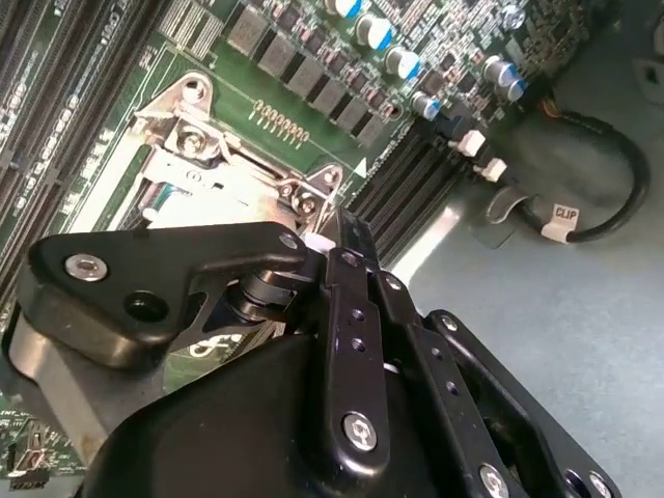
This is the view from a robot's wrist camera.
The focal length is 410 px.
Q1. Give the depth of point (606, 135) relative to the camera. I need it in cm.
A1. 14.4 cm

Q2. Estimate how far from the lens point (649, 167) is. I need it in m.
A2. 0.137 m

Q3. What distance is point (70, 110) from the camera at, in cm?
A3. 10.5 cm

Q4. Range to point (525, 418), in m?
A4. 0.089 m

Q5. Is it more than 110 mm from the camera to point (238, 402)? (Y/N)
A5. N

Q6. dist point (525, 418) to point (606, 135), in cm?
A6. 11.0 cm

